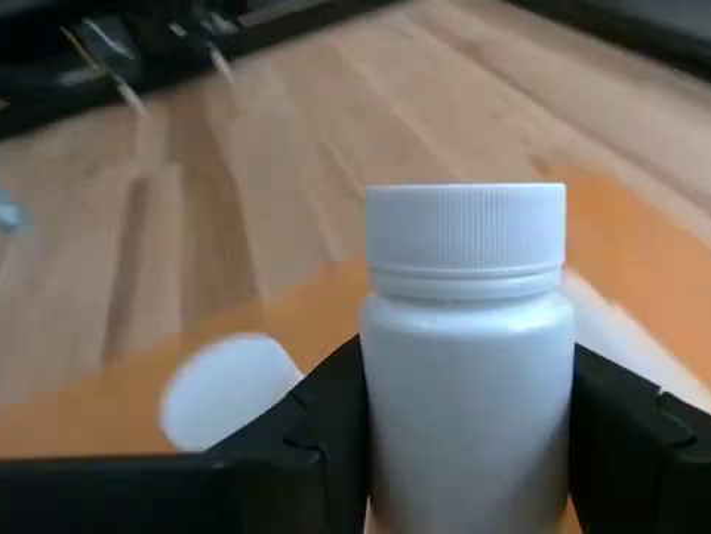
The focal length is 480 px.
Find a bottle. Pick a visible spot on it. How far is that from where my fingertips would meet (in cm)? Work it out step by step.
Where the fingertips would meet: pixel (467, 350), depth ≈ 10.9 cm
Bottle: pixel (467, 316), depth ≈ 6.9 cm
Ahead = object depth - fingertip depth = 6.9 - 10.9 = -4.0 cm
Right of the fingertips ≈ -0.4 cm
Down from the fingertips ≈ -1.2 cm
Straight-line distance = √(ahead² + right² + down²) = √((-4.0)² + (-0.4)² + (-1.2)²) = 4.2 cm
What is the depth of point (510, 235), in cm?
6.9
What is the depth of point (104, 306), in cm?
27.4
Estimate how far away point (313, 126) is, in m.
0.39
